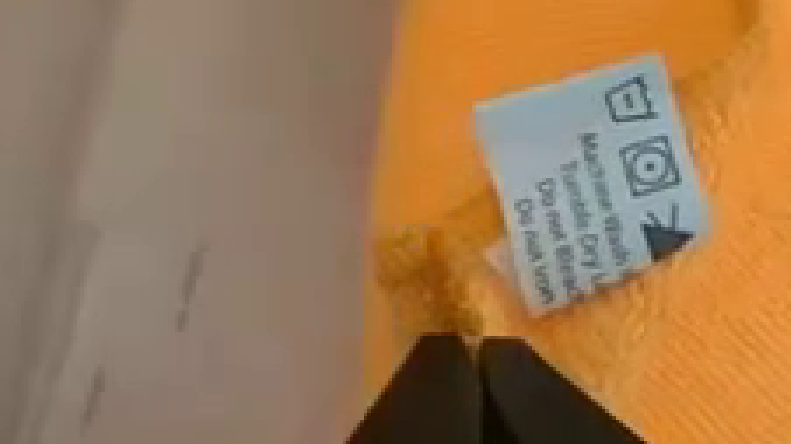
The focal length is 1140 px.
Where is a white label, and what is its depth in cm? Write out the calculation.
Position in the image: (593, 183)
Endpoints: (565, 78), (620, 280)
Apparent span = sqrt((620 - 565)^2 + (280 - 78)^2) = 209 px
Actual span ≈ 2.3 cm
Distance from the camera = focal length * actual span / apparent span = 1140 * 2.3 / 209 = 12.5 cm
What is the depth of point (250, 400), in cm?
17.3
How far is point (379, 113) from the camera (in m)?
0.188
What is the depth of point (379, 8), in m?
0.193
